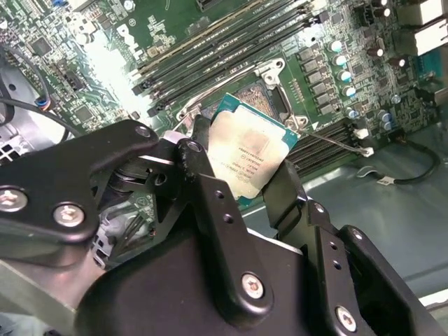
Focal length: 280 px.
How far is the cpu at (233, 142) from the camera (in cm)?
15.1
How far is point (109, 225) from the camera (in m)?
0.323
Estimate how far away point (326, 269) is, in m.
0.081
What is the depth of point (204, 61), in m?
0.226
